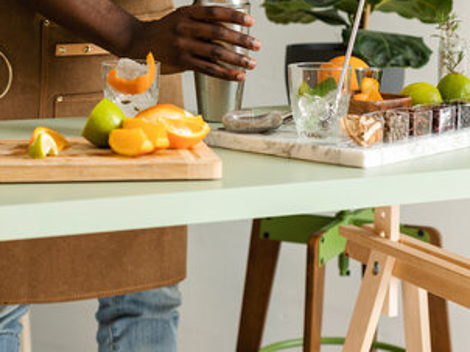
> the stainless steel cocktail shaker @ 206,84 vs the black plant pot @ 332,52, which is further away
The black plant pot
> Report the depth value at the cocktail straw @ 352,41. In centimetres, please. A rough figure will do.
Around 196 centimetres
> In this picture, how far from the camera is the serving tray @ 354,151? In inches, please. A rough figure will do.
Around 73 inches
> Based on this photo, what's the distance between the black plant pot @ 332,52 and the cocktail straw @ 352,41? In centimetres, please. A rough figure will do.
Around 118 centimetres
